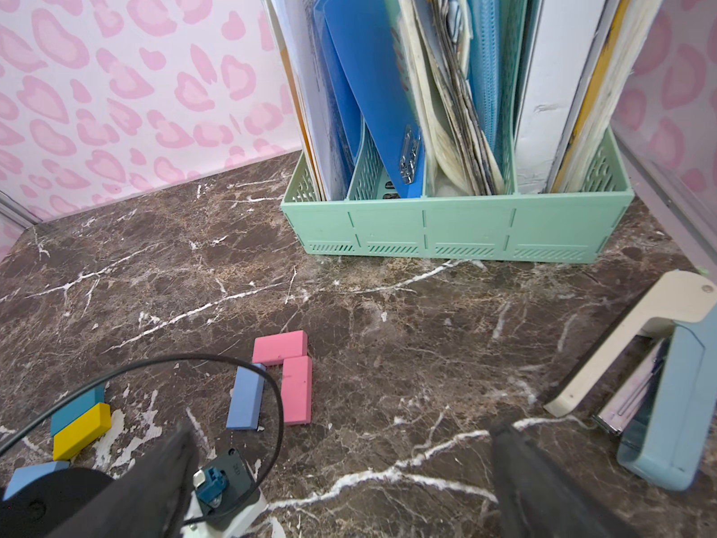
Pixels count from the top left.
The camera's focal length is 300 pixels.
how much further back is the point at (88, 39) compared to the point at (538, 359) Approx. 6.0 inches.
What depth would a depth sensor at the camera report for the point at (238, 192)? Approx. 21.1 inches.
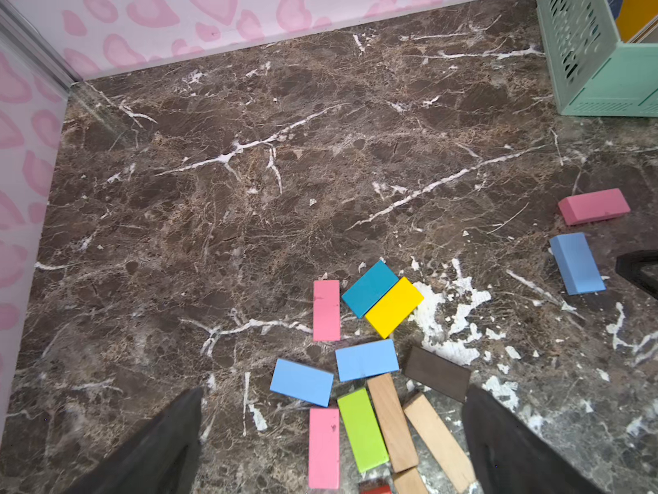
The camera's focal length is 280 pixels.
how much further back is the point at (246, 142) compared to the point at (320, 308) Approx. 3.9 inches.
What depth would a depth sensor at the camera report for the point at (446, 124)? Approx. 14.9 inches.
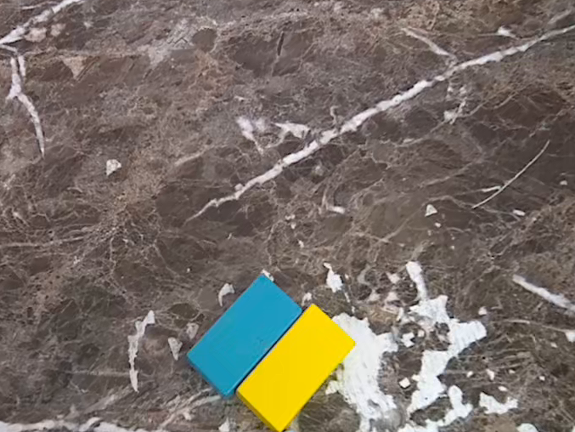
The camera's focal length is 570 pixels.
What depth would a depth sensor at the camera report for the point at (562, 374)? Approx. 12.5 inches.
